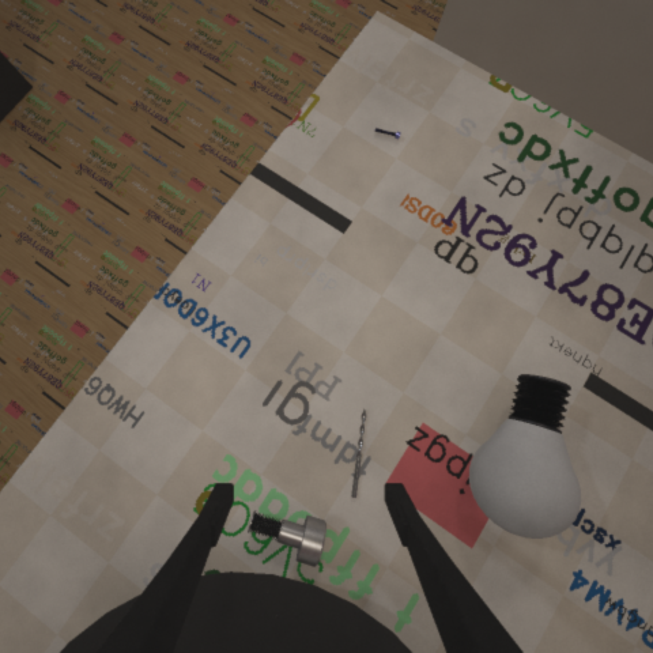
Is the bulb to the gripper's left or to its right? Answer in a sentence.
Pretty sure it's right.
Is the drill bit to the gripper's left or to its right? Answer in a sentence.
Pretty sure it's right.
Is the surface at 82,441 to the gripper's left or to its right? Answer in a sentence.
Pretty sure it's left.
